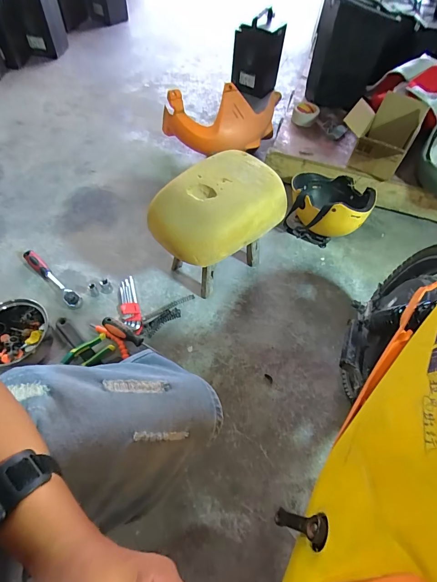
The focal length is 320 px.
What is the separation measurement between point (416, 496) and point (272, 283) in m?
0.700

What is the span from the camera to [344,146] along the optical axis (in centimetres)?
117.0

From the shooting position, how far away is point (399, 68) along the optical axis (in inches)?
45.20

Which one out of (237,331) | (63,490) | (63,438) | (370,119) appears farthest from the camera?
(370,119)

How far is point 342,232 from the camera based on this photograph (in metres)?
0.966

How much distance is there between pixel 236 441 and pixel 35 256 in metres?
0.730

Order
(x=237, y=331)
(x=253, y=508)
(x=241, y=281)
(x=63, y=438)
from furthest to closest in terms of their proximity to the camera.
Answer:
(x=241, y=281), (x=237, y=331), (x=253, y=508), (x=63, y=438)

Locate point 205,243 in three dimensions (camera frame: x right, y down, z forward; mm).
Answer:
(-28, -103, 676)

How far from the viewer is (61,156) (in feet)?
4.010

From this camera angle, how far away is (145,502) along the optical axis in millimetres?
397

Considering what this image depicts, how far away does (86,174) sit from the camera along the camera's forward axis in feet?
3.670

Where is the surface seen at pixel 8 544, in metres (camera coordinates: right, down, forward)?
(-0.171, 0.207, 0.258)

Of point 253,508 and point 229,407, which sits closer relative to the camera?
point 253,508

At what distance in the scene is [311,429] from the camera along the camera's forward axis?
721mm

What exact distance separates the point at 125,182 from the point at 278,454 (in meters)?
1.022

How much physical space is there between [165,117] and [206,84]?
55.8 centimetres

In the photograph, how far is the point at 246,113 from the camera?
1107 mm

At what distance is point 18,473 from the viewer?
0.909 feet

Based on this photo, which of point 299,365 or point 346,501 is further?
point 299,365

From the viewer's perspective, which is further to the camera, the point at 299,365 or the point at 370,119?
the point at 370,119

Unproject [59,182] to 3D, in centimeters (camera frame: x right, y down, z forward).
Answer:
(-56.1, -38.4, 111.9)

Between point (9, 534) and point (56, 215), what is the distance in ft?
3.211

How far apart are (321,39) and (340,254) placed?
0.847 meters
